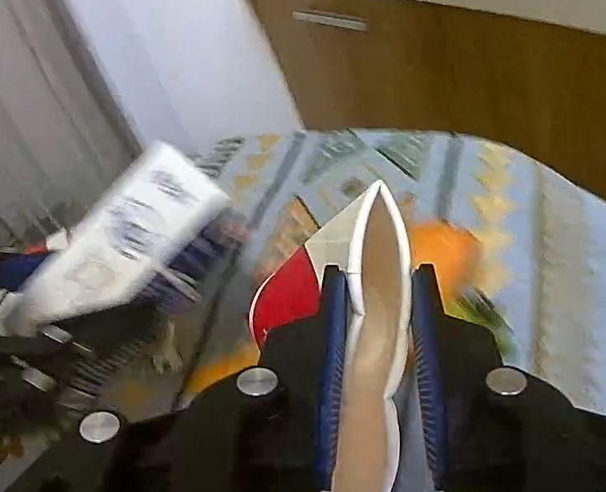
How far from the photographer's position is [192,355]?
30.1 cm

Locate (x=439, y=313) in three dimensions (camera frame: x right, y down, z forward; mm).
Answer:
(27, 14, 101)

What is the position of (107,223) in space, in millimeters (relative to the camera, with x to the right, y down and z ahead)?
(-94, -8, 235)

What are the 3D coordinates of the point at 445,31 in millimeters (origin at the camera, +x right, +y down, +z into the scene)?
(132, -202, 440)

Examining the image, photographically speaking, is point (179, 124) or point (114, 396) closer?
point (114, 396)

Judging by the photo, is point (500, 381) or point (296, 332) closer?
point (500, 381)

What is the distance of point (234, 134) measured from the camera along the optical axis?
0.821 m

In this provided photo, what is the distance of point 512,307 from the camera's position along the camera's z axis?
0.245 meters

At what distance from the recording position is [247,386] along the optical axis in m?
0.085

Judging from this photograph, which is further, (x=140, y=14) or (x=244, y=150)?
(x=140, y=14)

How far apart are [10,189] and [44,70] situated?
0.261 m

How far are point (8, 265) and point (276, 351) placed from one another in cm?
18.8

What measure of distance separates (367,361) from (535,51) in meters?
0.355

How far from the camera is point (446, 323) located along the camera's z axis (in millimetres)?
97

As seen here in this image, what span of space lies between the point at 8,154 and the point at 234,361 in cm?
89.1

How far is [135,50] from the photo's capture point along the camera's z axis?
2.173 ft

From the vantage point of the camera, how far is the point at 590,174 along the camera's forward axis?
1.324 feet

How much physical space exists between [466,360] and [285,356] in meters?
0.033

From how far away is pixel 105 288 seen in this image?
0.217 meters

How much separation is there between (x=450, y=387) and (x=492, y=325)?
175 mm

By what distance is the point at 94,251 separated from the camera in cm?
23.0

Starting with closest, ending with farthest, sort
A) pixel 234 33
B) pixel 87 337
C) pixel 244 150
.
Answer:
1. pixel 87 337
2. pixel 244 150
3. pixel 234 33

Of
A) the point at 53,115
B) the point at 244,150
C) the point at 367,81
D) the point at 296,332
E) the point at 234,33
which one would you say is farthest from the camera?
the point at 53,115
